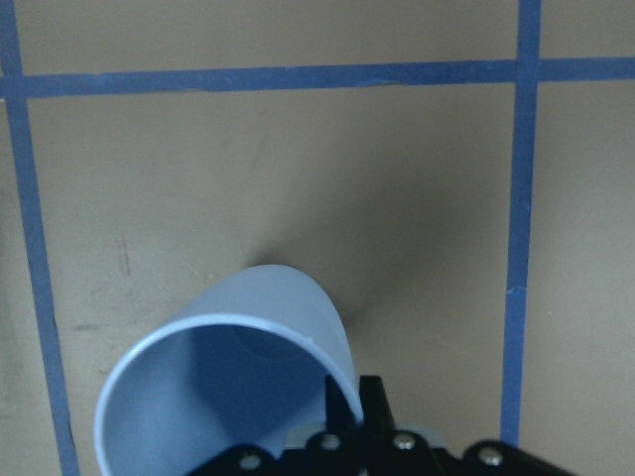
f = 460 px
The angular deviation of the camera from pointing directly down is 11 deg.
